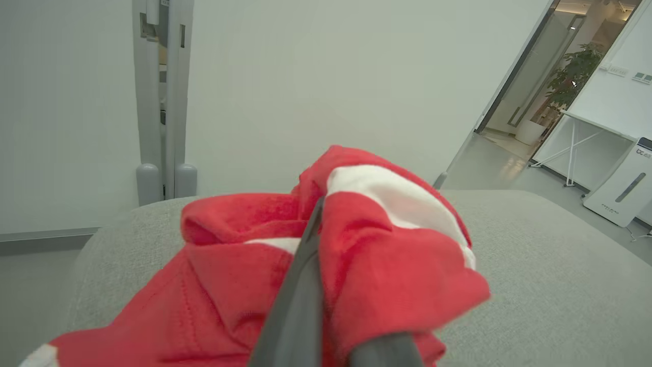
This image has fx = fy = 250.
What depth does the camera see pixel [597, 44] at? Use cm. 317.9 cm.
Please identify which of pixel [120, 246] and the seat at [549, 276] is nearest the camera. Pixel [120, 246].
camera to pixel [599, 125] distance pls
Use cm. 224.2 cm.
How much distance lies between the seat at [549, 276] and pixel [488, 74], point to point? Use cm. 65.4 cm.
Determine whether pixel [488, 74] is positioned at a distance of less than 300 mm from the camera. Nope.
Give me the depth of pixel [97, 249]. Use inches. 8.1 in.
